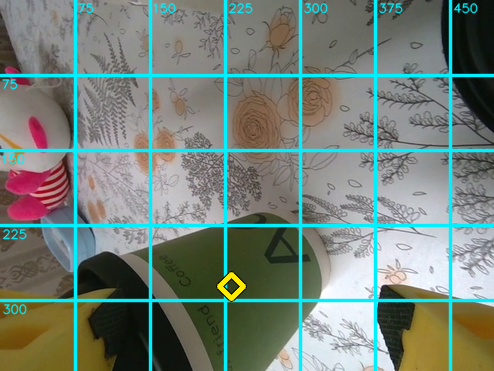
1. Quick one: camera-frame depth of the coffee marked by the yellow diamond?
Maybe 11.7 cm.
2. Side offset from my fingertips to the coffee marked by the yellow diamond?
Probably 0.8 cm left.
